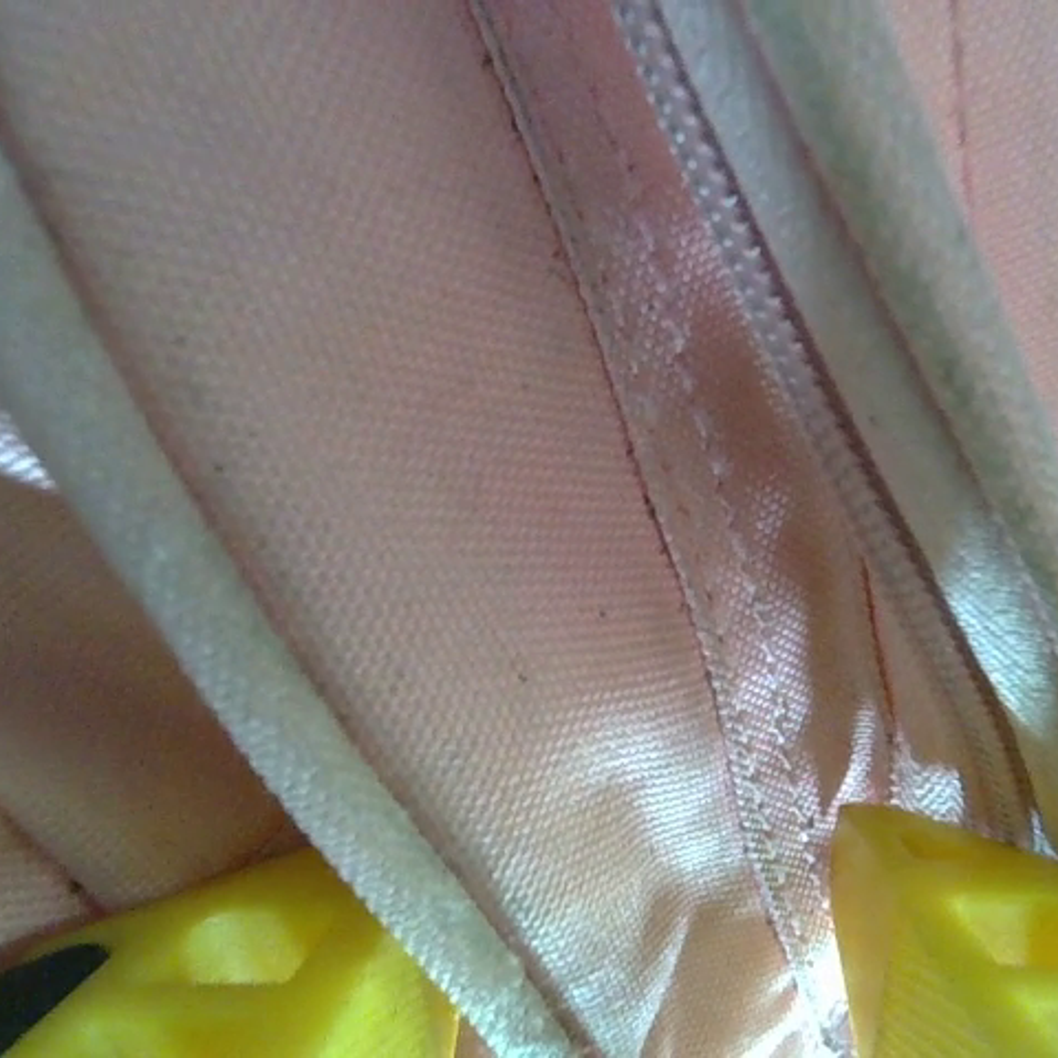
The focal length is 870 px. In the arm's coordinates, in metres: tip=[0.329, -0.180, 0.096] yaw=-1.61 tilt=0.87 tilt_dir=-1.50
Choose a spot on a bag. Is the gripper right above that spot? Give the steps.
Bag: at (536, 452)
Spot straight below the gripper: (652, 850)
Offset right in the picture ≈ -0.011 m
Offset up in the picture ≈ 0.046 m
Picture right, in the arm's axes = (cos(yaw), sin(yaw)) = (cos(-1.61), sin(-1.61)) = (-0.039, -0.999)
Picture up, in the arm's axes = (-sin(yaw), cos(yaw)) = (0.999, -0.039)
Move = offset right * picture right + offset up * picture up = -0.011 * (-0.039, -0.999) + 0.046 * (0.999, -0.039) = (0.046, 0.009) m
New position = tip + move = (0.329, -0.180) + (0.046, 0.009) = (0.375, -0.171) m
Distance to move = sqrt(0.046^2 + 0.009^2) = 0.047 m
Lined up (within 0.02 m)? 0.047 >= 0.02, so no
